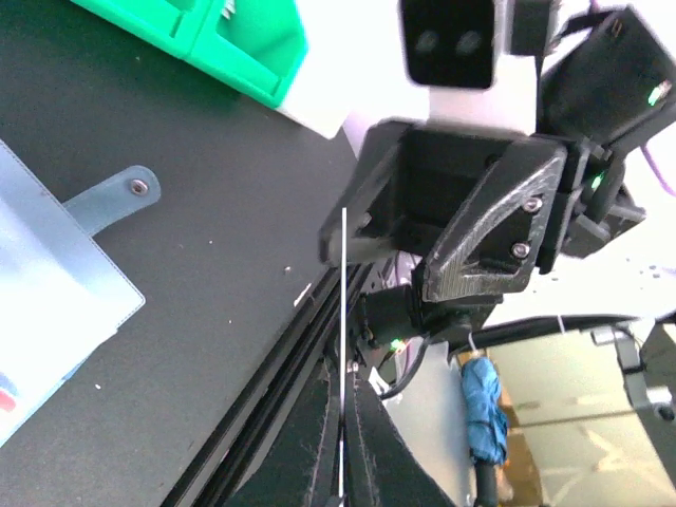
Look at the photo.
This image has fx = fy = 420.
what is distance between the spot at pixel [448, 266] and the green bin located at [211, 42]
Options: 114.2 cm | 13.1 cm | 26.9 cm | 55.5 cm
26.9 cm
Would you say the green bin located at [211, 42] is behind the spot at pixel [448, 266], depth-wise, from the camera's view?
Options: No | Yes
Yes
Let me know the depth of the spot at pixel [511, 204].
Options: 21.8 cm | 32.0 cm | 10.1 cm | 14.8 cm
14.8 cm
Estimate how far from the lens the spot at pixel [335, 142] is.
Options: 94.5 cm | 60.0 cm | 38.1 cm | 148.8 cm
60.0 cm
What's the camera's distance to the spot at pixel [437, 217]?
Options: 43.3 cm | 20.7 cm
20.7 cm
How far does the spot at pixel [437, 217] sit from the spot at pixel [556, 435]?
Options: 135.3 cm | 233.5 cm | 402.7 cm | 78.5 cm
402.7 cm
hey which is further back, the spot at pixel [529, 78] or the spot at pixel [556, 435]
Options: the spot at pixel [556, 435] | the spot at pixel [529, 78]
the spot at pixel [556, 435]
